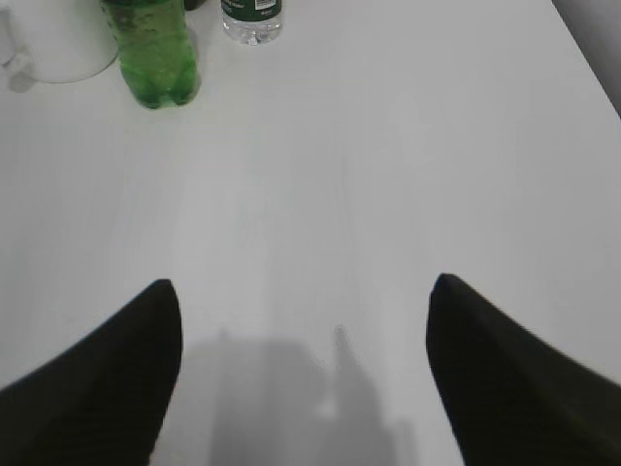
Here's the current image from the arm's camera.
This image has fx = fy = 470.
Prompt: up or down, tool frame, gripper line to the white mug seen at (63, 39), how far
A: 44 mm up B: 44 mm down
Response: A

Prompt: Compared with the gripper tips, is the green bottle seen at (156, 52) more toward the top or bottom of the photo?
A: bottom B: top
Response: B

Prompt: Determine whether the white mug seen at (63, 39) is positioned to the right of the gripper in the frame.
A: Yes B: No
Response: B

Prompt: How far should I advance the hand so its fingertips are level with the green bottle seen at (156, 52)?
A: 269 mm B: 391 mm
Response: A

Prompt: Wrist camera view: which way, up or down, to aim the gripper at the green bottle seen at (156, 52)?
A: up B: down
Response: A

